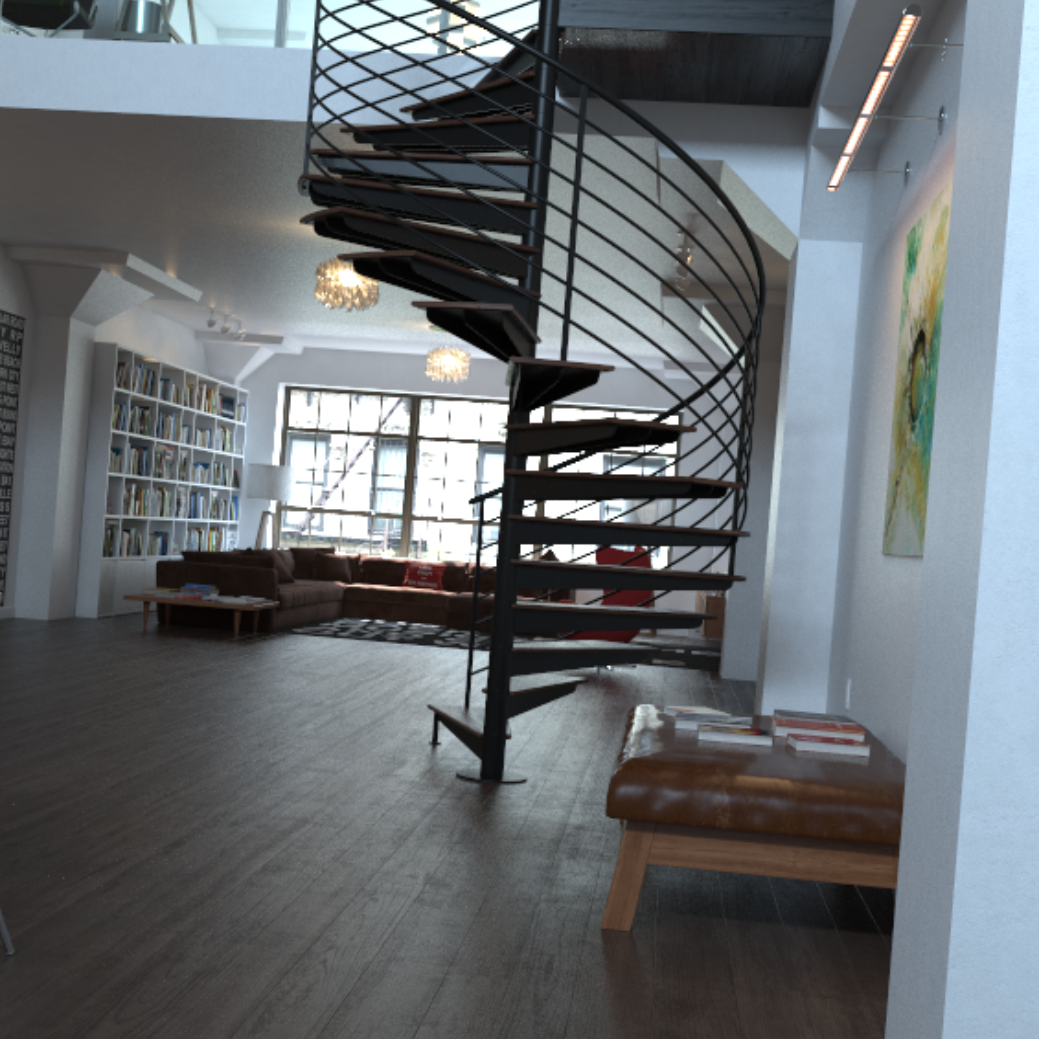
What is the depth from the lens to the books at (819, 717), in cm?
562.8
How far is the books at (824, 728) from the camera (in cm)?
531.3
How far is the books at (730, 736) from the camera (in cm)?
504.3
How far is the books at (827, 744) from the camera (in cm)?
498.4
